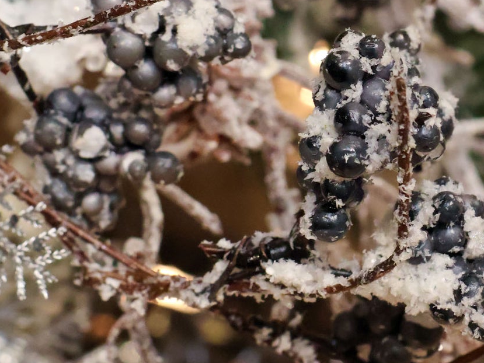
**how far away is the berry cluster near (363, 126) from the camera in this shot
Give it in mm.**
The camera is 238 mm from the berry cluster near (363, 126).

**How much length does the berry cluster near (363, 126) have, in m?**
I'd say 0.050 m.

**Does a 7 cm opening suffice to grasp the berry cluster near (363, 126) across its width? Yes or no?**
Yes.

